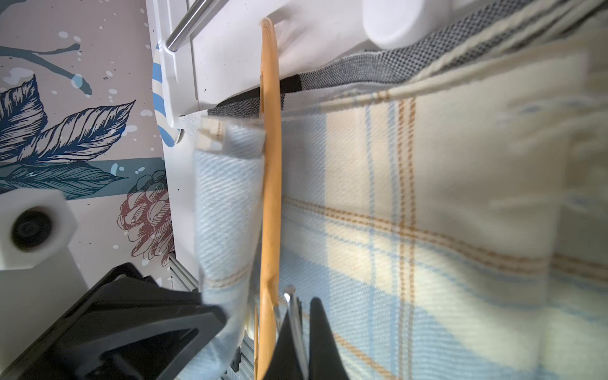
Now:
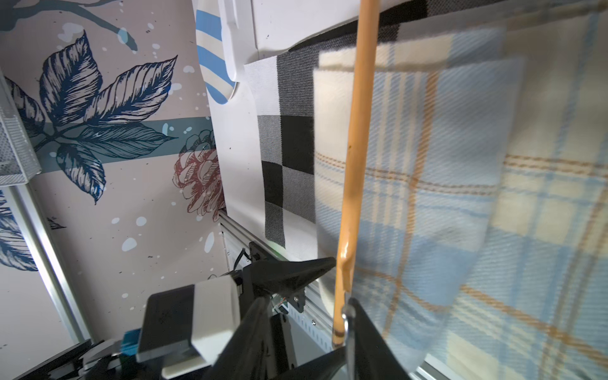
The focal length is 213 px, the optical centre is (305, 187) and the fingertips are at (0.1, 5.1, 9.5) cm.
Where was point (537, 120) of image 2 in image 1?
[356, 183]
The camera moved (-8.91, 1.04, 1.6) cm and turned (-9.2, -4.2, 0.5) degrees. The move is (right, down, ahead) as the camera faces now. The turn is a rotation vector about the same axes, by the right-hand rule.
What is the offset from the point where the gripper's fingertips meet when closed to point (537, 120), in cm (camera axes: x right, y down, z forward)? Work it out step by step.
In image 1: (356, 183)
Lens distortion: small
Corrected for the turn = (356, 183) rotated by (9.2, 4.2, -0.5) degrees = (374, 147)
Shift in x = 374 - 537 = -163 px
Pixels from centre = 374 - 305 = 69 px
Depth = (focal length * move right - pixels from centre * move ahead) / shift = (213 * (-8.91) - 69 * 1.6) / (-163) = (-1897.83 - 110.4) / (-163) = -2008.23 / (-163) = 12.3 cm
Right of the camera ≈ 13.4 cm
Down from the camera ≈ -3.6 cm
Offset = (right, down, depth) - fingertips = (13.4, -3.6, 12.3) - (0.1, 5.1, 9.5) = (13.3, -8.7, 2.8) cm
Is that point where the fingertips would close? no
